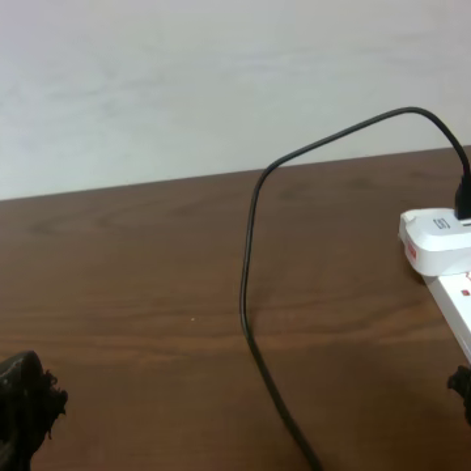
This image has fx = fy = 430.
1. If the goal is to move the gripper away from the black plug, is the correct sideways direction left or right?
left
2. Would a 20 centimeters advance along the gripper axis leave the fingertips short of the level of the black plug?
yes
